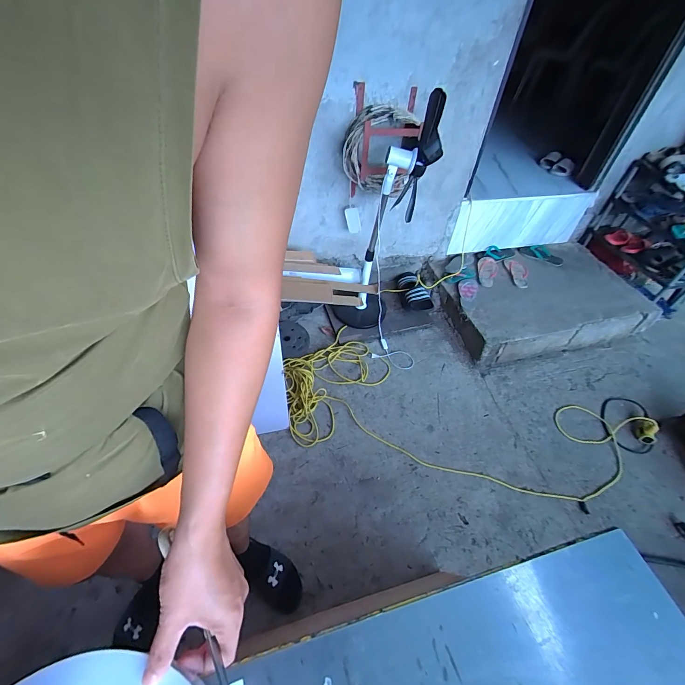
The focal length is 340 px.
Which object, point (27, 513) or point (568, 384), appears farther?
point (568, 384)

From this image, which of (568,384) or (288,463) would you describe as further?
(568,384)

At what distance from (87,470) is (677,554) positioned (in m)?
1.823

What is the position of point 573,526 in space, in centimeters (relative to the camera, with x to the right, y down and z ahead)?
(84.7, 67.4, 125.7)

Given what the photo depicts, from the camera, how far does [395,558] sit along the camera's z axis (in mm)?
1112

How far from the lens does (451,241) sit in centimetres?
182.6

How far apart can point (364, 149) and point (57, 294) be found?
1.342 meters

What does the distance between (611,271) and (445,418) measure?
46.17 inches

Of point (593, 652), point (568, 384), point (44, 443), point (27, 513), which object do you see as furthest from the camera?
point (568, 384)

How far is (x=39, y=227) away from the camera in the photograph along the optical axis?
150 millimetres

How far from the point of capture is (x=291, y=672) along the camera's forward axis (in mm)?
369

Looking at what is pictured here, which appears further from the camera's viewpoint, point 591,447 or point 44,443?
point 591,447

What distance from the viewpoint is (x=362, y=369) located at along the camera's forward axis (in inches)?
62.58

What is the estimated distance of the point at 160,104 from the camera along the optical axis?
15.1cm

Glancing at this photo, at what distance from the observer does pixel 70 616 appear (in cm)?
95.4

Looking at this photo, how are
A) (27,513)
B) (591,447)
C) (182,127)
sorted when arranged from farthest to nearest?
(591,447) → (27,513) → (182,127)

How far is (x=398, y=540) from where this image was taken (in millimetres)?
1152

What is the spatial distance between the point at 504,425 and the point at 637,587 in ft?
3.586

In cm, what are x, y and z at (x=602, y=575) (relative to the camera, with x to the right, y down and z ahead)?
(34.1, 30.5, 44.9)

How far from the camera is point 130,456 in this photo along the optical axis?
37.1cm

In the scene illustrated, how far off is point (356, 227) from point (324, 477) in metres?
1.076

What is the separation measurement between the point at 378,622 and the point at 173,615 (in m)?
0.231

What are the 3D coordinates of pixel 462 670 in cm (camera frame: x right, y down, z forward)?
(13.4, 36.4, 38.0)
